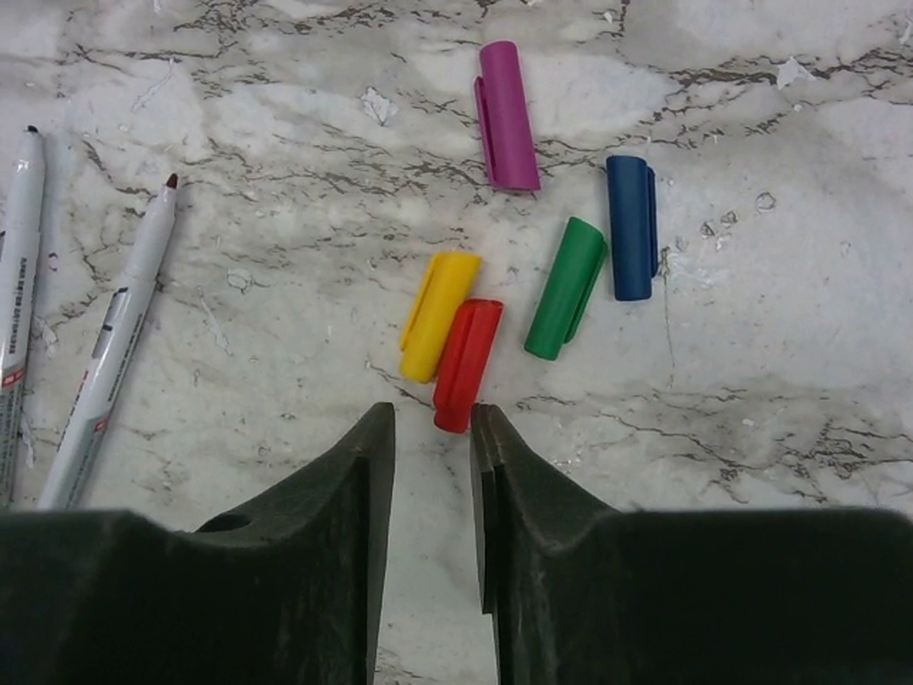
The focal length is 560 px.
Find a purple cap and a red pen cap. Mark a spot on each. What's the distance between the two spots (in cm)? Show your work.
Purple cap: pixel (500, 96), depth ≈ 15.8 cm
Red pen cap: pixel (474, 328), depth ≈ 16.7 cm
Difference in the image plane ≈ 6.6 cm
Depth difference = 16.7 - 15.8 = 0.9 cm
Distance = √(difference in the image plane² + depth difference²) = √(6.6² + 0.9²) = 6.7 cm
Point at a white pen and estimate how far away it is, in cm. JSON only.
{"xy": [116, 343], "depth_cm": 17.2}
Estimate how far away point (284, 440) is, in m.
0.18
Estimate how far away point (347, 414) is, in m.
0.18
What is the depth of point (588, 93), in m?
0.17
